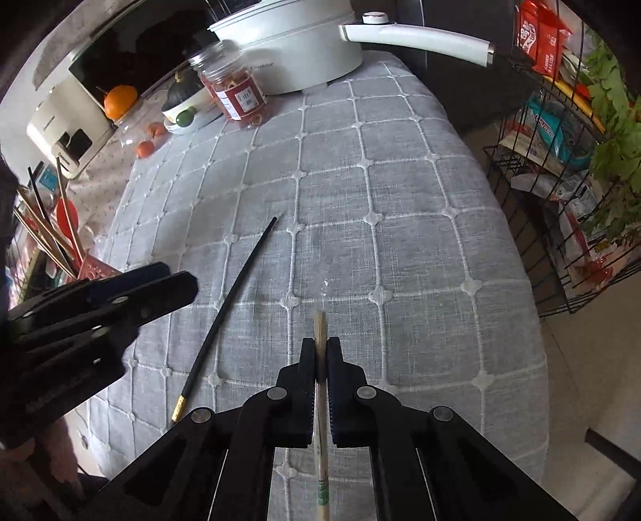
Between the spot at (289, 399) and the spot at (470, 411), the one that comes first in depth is the spot at (289, 399).
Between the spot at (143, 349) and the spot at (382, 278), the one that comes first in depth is the spot at (382, 278).
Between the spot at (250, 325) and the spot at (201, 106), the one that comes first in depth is the spot at (250, 325).
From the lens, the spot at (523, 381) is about 13 cm away.
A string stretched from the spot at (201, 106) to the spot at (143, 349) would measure 39 cm.
